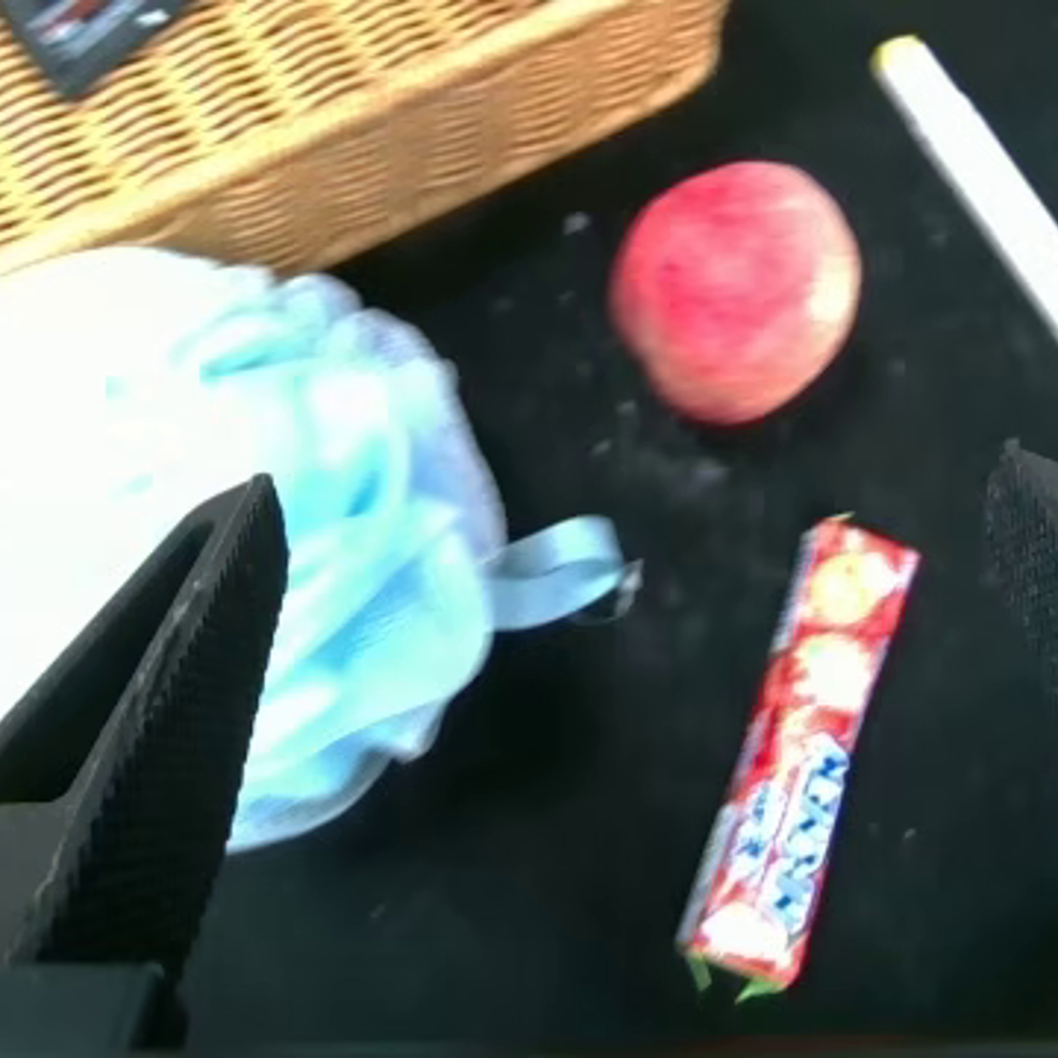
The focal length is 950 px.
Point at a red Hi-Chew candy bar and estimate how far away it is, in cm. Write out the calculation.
Location: (806, 747)
Edges: (733, 973), (872, 533)
Span in pixels = √((872 − 733)² + (973 − 533)²) = 461 px
Physical span ≈ 12.7 cm
Depth = focal length × physical span ÷ span in pixels = 950 × 12.7 ÷ 461 = 26.2 cm
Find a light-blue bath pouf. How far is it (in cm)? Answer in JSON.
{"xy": [77, 559], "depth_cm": 17.8}
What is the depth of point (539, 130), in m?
0.299
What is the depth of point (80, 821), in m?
0.072
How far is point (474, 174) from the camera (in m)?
0.302
